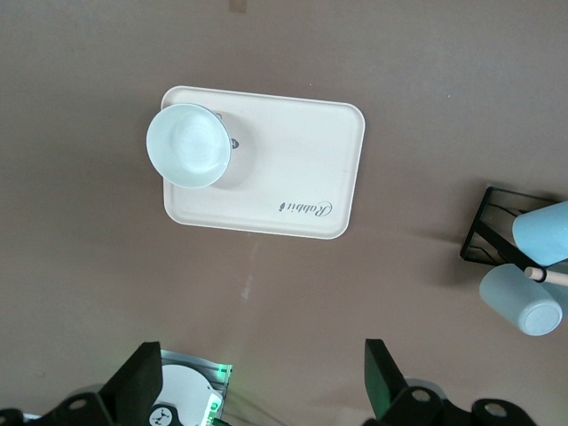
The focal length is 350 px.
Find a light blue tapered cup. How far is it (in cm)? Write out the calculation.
Position in the image: (539, 230)
Edges: (537, 210), (554, 263)
Span in the image = sqrt((554 - 537)**2 + (263 - 210)**2) = 56 px
True span ~ 6.9 cm
Depth = focal length * true span / span in the image = 350 * 6.9 / 56 = 43.1 cm
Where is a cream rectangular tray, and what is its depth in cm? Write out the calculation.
Position in the image: (287, 184)
Edges: (250, 231), (265, 95)
Span in the image = sqrt((265 - 250)**2 + (231 - 95)**2) = 137 px
True span ~ 22.1 cm
Depth = focal length * true span / span in the image = 350 * 22.1 / 137 = 56.5 cm
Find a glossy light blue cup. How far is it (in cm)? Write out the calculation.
Position in the image: (188, 139)
Edges: (146, 145), (231, 145)
Span in the image = 231 - 146 = 85 px
True span ~ 11.9 cm
Depth = focal length * true span / span in the image = 350 * 11.9 / 85 = 49.0 cm
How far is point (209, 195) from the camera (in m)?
0.570
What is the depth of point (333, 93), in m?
0.506
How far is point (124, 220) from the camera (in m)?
0.593
